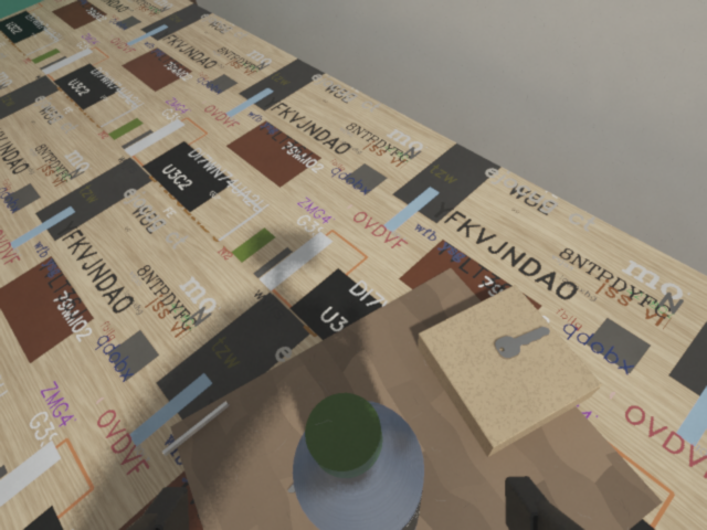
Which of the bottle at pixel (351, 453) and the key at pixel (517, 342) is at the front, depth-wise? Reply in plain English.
Between the bottle at pixel (351, 453) and the key at pixel (517, 342), the one closer to the camera is the bottle.
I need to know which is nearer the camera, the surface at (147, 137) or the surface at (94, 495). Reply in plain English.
Depth-wise, of the surface at (147, 137) and the surface at (94, 495), the nearer is the surface at (94, 495).
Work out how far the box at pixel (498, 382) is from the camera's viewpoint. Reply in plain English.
The depth of the box at pixel (498, 382) is 36.0 centimeters.
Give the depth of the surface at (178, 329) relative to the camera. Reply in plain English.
Judging by eye, the surface at (178, 329) is 45.7 centimeters from the camera.
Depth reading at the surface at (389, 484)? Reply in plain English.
The distance between the lens and the surface at (389, 484) is 19.9 centimeters.
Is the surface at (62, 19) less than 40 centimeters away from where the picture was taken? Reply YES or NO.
NO
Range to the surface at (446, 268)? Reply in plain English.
Seen from the camera, the surface at (446, 268) lies at a depth of 46.7 centimeters.
